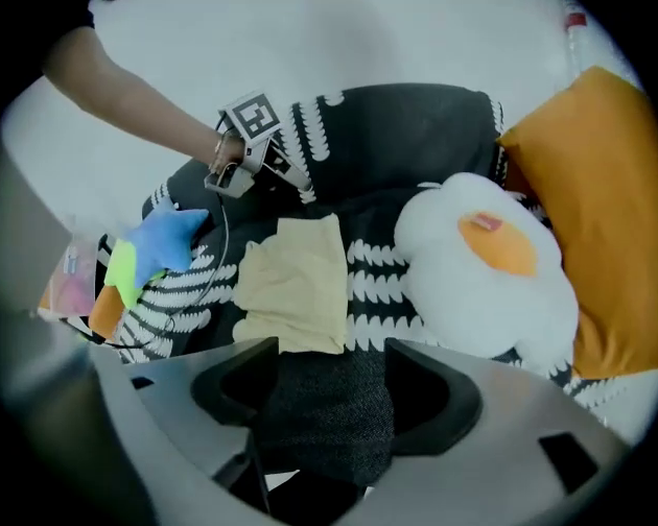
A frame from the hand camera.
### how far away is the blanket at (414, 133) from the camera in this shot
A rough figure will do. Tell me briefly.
Depth: 29cm.

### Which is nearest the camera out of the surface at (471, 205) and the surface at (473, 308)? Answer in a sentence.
Pretty sure it's the surface at (473, 308).

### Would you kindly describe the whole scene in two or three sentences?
A black fabric with white patterns is spread out in the middle, with a pale yellow cloth lying on it. A white cushion resembling a fried egg and an orange pillow are on the right, while a blue star-shaped soft object and other colourful items are on the left. A person's arm reaches in from the upper left with a device bearing a black and white square marker, and the gripper's own dark jaws are at the bottom.

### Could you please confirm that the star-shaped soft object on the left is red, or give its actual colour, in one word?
Blue

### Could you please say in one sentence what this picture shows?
A gripper's wide-angle camera looks down on a black and white patterned fabric with a pale yellow cloth, cushions and soft toys on and around it, while a person's arm reaches in with another device.

